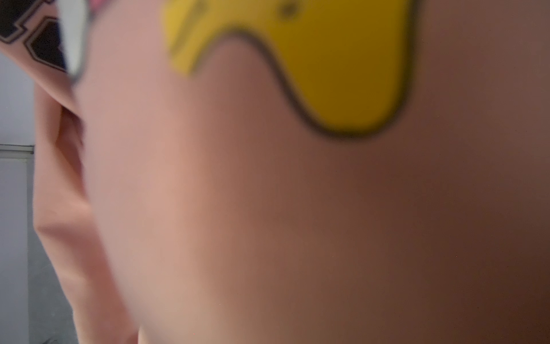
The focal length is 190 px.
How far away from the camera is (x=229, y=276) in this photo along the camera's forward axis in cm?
7.5

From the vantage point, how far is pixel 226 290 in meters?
0.075

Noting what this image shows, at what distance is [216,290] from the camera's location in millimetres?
77

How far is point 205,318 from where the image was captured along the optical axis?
0.205 feet

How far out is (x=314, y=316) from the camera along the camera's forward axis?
0.068 m

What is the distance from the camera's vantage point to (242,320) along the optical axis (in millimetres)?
73

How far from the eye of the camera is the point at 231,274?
7.4cm

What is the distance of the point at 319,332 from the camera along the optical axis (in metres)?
0.065
